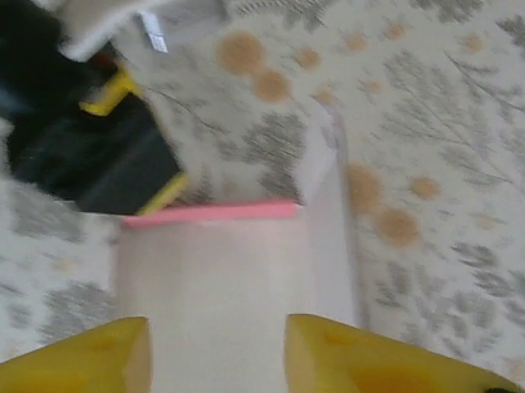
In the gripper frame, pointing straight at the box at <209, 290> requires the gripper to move down.
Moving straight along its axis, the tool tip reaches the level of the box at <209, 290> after 21.4 centimetres.
